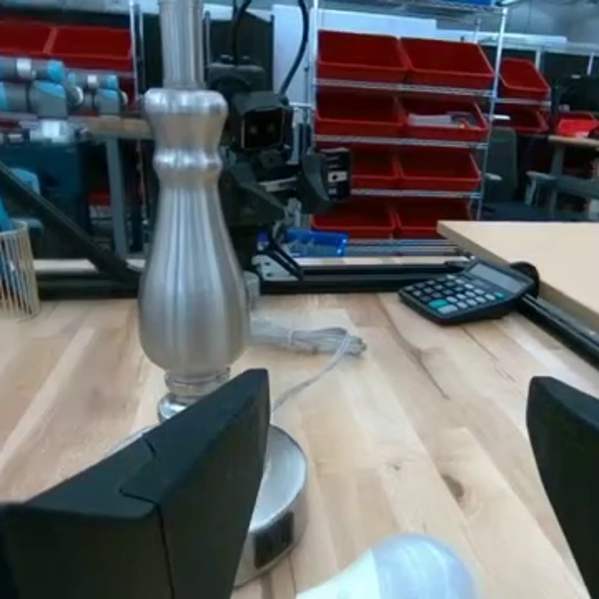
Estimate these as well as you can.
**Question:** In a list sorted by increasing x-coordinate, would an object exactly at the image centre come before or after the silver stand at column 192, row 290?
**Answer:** after

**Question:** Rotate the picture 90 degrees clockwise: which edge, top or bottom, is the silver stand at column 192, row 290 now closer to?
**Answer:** top

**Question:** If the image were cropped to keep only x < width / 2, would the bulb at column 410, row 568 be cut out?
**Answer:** yes

